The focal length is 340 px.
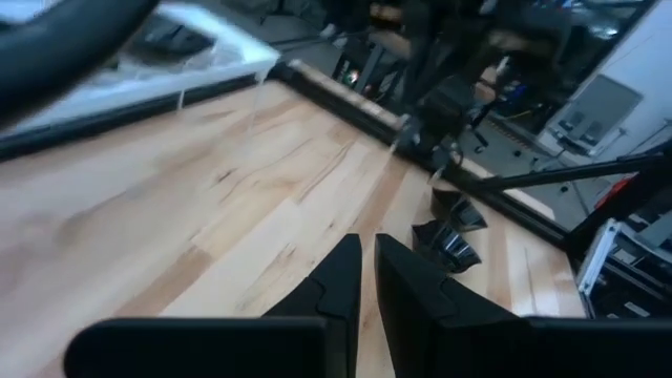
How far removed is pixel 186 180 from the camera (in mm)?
418

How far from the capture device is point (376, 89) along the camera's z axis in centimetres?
246.0

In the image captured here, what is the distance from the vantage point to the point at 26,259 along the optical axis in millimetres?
280

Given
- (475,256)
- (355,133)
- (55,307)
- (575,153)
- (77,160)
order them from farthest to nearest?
(575,153)
(355,133)
(475,256)
(77,160)
(55,307)

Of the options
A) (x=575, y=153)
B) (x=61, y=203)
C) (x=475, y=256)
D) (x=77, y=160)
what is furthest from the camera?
(x=575, y=153)

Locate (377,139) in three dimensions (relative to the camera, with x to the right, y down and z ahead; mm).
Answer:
(83, -113, 720)

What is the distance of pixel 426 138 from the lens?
2.299 ft

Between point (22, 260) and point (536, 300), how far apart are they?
0.616m

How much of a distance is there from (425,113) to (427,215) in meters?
0.230

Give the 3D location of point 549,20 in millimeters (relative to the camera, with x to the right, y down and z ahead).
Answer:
(179, -146, 284)

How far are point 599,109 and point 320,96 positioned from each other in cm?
324.6

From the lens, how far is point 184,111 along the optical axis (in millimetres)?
523

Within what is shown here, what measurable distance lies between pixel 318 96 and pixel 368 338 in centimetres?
53.8

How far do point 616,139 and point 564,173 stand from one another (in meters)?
3.432

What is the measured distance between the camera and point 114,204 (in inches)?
13.86

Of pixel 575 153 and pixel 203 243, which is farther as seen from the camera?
pixel 575 153

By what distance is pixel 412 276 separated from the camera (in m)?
0.075

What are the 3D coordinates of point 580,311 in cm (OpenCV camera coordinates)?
(38.5, 18.9, 53.6)

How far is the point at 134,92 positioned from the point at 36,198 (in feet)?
0.555

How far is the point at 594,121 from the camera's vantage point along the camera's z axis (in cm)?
298.7

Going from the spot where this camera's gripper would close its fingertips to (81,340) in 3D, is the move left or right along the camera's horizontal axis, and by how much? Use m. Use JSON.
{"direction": "left", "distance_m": 0.037}

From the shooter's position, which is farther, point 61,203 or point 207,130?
point 207,130

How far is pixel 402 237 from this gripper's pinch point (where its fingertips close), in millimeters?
402

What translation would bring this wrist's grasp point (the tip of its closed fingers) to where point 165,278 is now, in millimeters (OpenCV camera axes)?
(-170, 61, 204)

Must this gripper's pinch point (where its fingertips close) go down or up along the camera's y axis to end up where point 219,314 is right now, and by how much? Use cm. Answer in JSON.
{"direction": "down", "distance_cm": 9.1}

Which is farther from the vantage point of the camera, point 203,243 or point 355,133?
point 355,133

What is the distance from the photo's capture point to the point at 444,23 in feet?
0.985
